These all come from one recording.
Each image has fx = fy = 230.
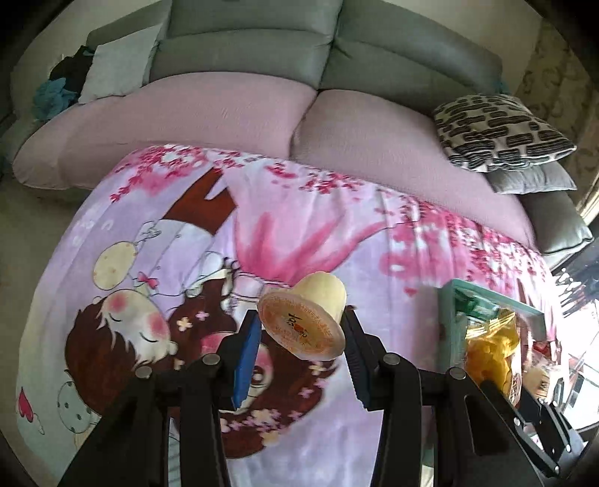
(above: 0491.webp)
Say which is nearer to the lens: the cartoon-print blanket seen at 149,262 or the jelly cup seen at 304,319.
The jelly cup

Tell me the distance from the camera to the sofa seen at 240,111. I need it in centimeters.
Approximately 45cm

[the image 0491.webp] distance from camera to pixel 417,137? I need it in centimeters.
Approximately 47cm

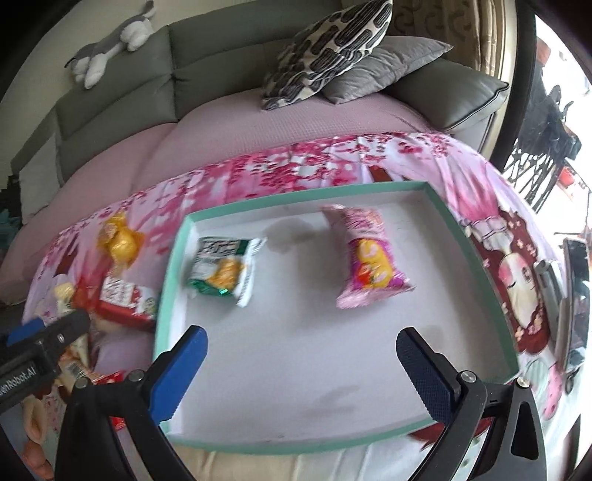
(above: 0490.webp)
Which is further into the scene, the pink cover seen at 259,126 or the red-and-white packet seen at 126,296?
The pink cover

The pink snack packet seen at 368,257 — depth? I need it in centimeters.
Approximately 17cm

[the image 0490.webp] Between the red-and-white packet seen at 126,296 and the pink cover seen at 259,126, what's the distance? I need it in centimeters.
Approximately 40cm

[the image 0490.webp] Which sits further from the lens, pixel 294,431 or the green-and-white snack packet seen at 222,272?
The green-and-white snack packet seen at 222,272

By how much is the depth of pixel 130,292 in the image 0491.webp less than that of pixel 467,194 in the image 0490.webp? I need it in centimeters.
6cm

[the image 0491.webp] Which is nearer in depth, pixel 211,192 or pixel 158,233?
Pixel 158,233

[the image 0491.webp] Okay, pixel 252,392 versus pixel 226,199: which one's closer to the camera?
Pixel 252,392

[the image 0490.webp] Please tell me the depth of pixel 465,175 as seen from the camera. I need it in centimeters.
Approximately 28cm

